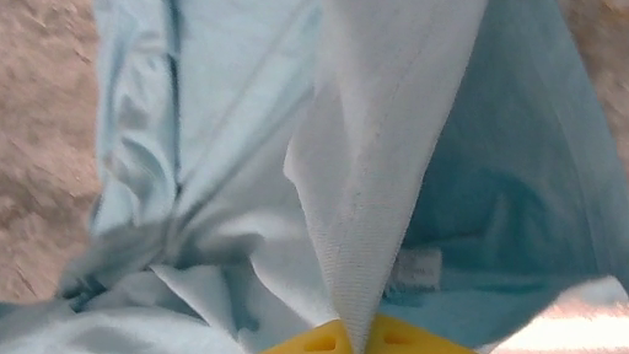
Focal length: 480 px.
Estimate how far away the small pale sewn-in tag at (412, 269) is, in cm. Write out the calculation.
True span ≈ 2.1 cm
Opposite edges: (411, 250), (415, 289)
Span in pixels = sqrt((415 - 411)^2 + (289 - 250)^2) = 39 px
Depth = focal length * true span / span in pixels = 480 * 2.1 / 39 = 25.8 cm
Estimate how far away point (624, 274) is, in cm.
22.5
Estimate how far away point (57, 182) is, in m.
0.489
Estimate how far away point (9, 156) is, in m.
0.533
